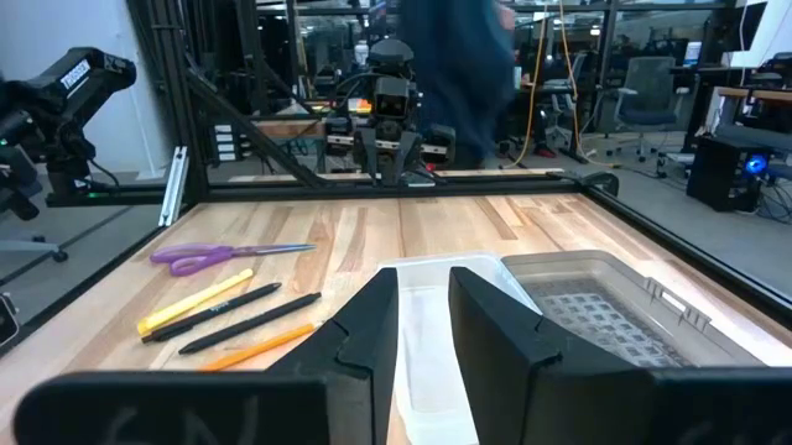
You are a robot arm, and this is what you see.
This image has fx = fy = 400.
Which side of the gripper, from the camera's view, would a correct description put the yellow pen at x=163, y=315 on, right or left?
left
On which side of the orange pencil at x=229, y=360, right or left as the camera sees it, should a brace go so it doesn't tip when the gripper pulls it sideways?
right
